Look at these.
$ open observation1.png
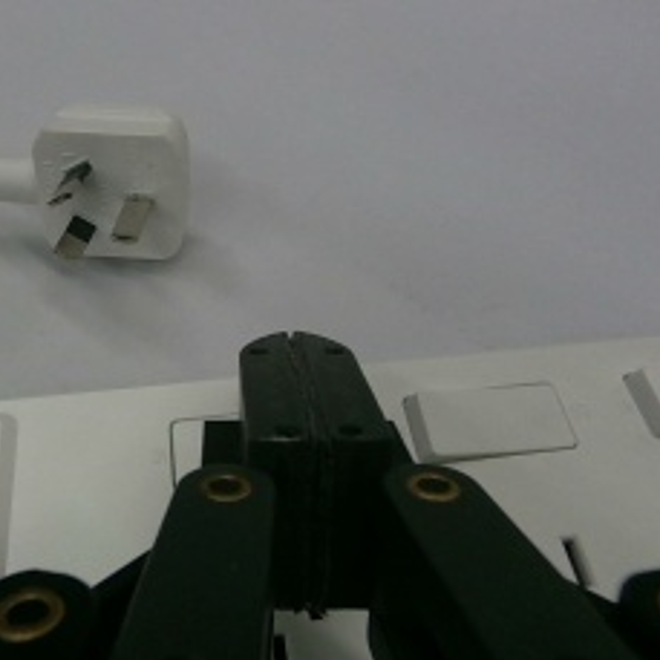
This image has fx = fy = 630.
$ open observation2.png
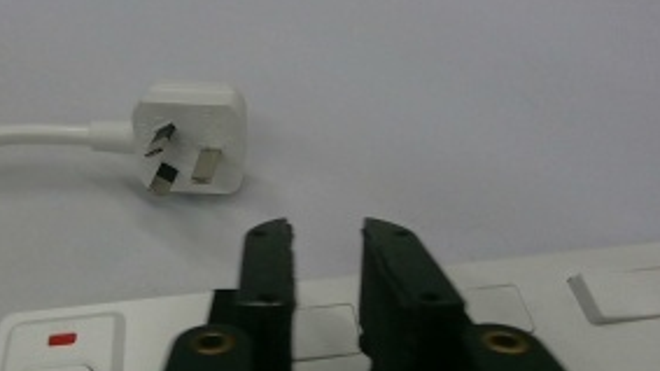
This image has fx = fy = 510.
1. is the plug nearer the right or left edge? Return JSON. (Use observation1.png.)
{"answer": "left"}
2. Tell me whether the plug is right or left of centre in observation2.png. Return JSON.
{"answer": "left"}
